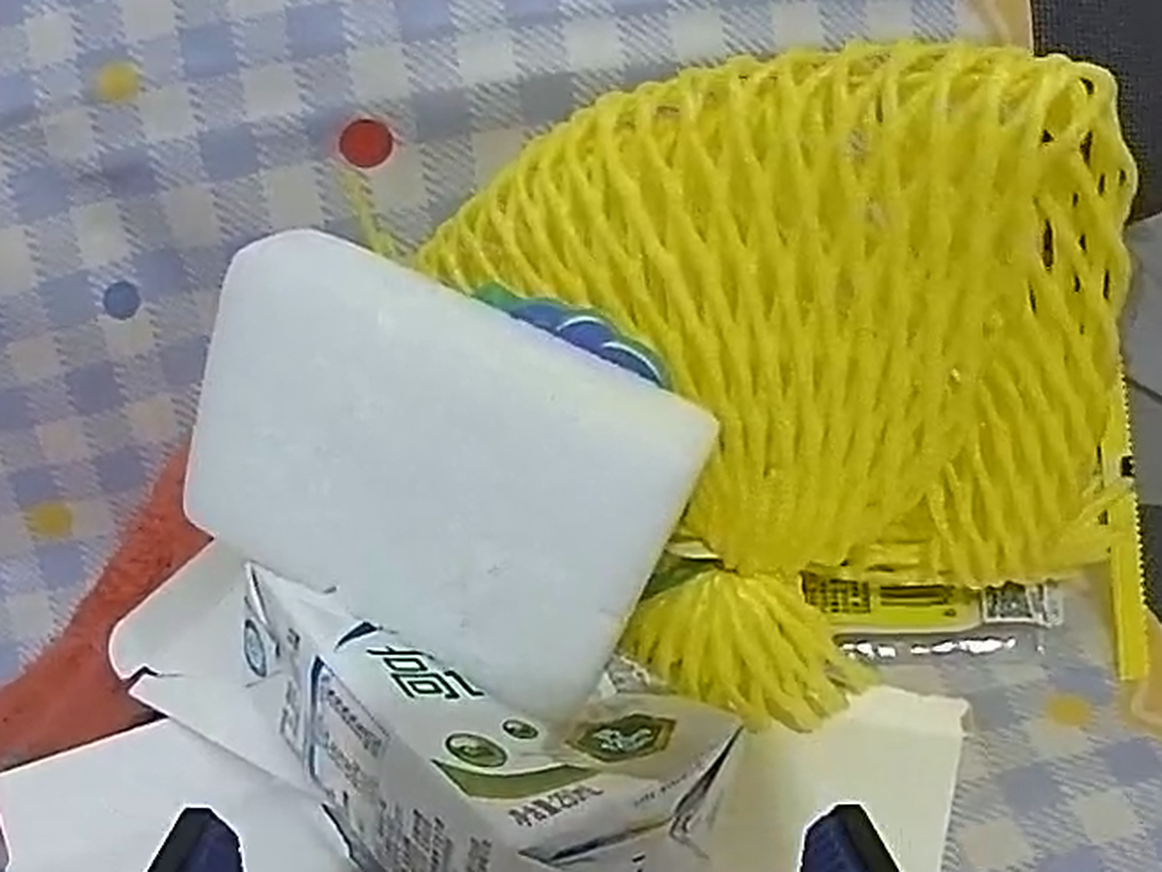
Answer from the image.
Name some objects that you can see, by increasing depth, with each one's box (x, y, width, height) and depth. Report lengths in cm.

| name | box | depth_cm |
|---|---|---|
| yellow foam fruit net | [416, 41, 730, 687] | 19.3 |
| white foam block | [185, 230, 532, 494] | 21.0 |
| white paper sheet | [109, 543, 199, 247] | 27.0 |

